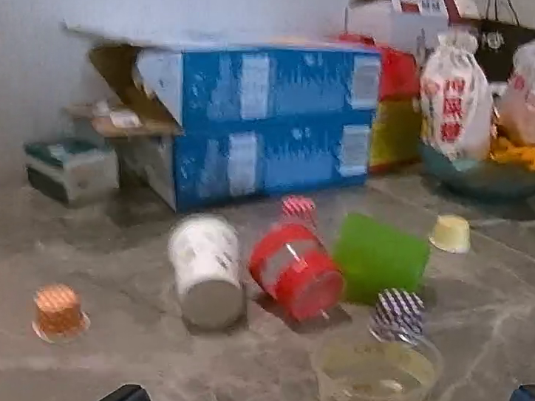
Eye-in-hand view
the white paper cup near x=203, y=244 observed depth: 470 mm
the green cup near x=380, y=258 distance from lens: 498 mm
the white paper cup near x=203, y=244 aperture needed: 55 mm
object width the green cup near x=380, y=258: 85 mm
